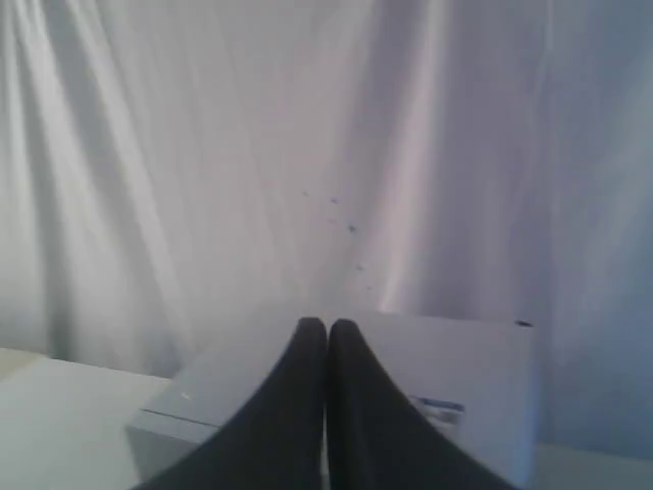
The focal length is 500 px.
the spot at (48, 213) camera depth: 1118 millimeters
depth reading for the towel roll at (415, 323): no towel roll visible
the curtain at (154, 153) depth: 932 millimeters
